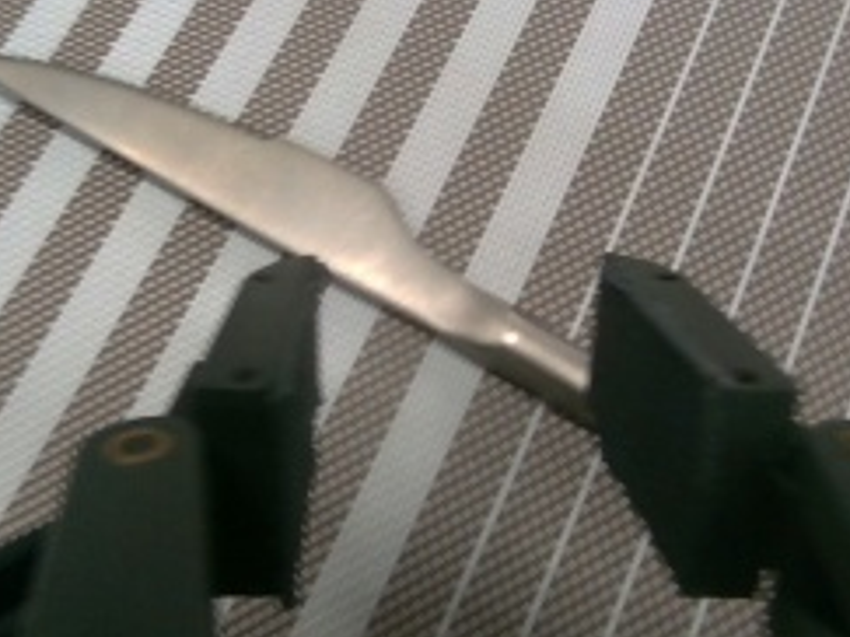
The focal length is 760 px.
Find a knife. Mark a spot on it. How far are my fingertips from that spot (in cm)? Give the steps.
Where the fingertips would meet: pixel (447, 316), depth ≈ 11.2 cm
Knife: pixel (320, 211), depth ≈ 15.1 cm
Forward = object depth - fingertip depth = 15.1 - 11.2 = 3.9 cm
Right of the fingertips ≈ -2.2 cm
Down from the fingertips ≈ -1.8 cm
Distance = sqrt(forward^2 + right^2 + down^2) = sqrt(3.9^2 + (-2.2)^2 + (-1.8)^2) = 4.8 cm
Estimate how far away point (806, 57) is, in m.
0.158
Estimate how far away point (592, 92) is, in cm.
15.8
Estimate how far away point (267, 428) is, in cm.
7.2
